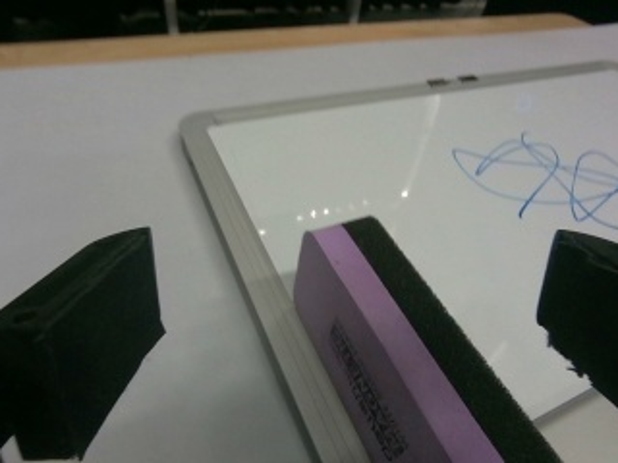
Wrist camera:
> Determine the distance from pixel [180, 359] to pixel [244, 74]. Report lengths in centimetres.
25.6 cm
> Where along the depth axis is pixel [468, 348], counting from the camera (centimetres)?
12.9 cm
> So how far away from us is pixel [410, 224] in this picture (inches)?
9.2 in
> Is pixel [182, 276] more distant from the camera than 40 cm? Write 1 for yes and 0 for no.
0
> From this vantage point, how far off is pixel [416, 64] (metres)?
0.398 m
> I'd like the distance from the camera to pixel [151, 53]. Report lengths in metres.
0.401 m
